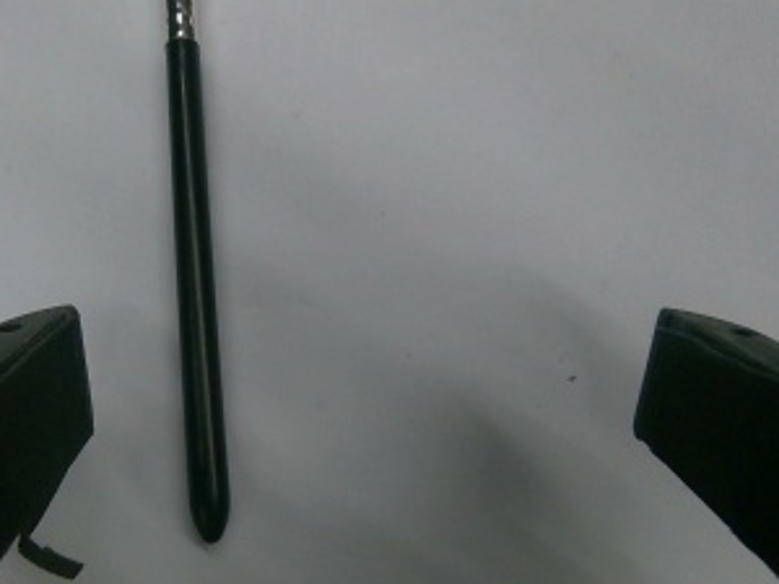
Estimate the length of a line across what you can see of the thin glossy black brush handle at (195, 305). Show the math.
Actual size ≈ 10.6 cm
Edges: (177, 39), (212, 542)
Size in pixels = √((212 - 177)² + (542 - 39)²) = 504 px
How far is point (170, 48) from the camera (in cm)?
12.6
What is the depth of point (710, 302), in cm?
12.5
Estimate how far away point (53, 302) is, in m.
0.113
